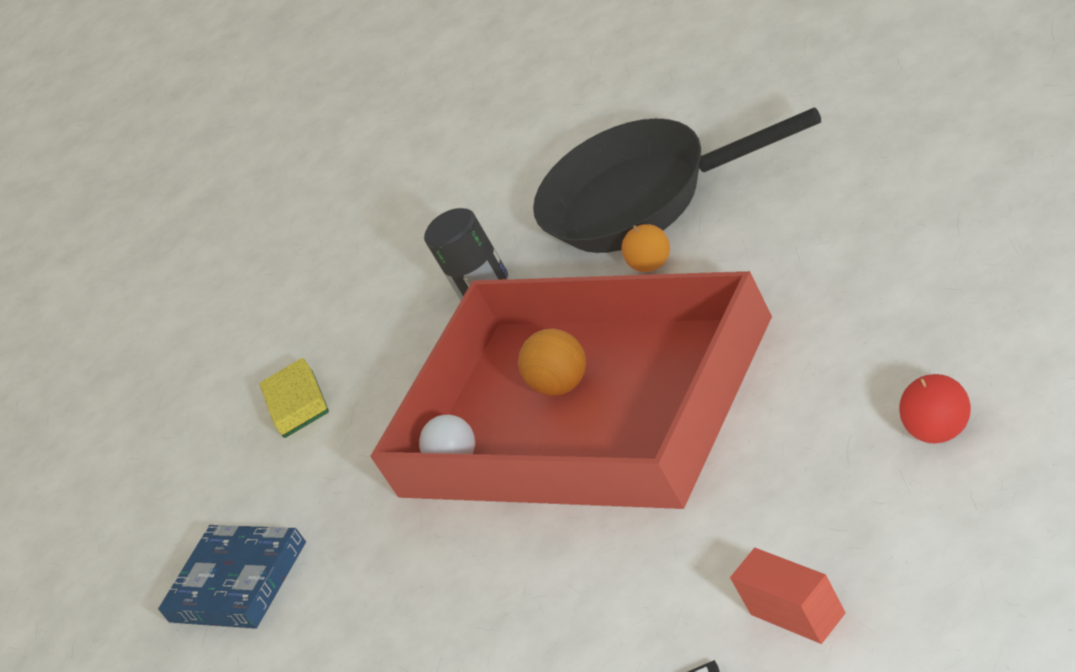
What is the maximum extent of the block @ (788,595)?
0.4 ft
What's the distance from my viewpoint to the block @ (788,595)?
6.7 ft
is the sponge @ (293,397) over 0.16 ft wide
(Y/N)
Y
